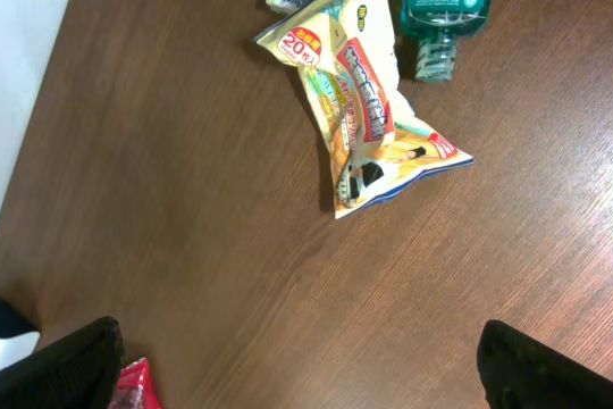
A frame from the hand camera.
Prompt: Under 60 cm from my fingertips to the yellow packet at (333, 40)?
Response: Yes.

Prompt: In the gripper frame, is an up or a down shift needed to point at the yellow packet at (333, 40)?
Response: Up.

